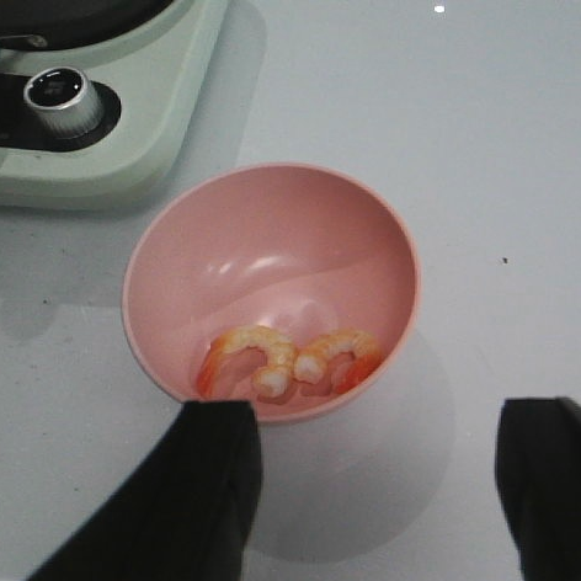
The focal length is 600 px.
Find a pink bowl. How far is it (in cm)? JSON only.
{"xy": [292, 249], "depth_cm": 33.2}
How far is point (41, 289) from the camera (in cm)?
33.4
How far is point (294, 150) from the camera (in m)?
0.388
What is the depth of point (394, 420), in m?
0.298
